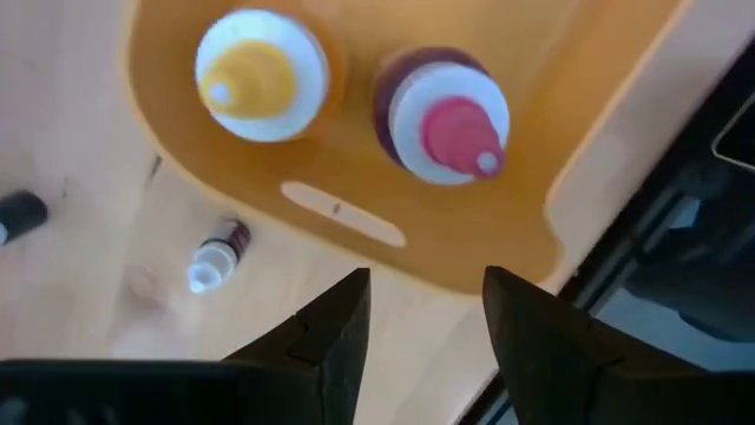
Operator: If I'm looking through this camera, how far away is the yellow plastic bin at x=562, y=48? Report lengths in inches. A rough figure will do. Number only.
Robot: 7
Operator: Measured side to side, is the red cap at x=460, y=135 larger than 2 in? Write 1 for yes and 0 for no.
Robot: 0
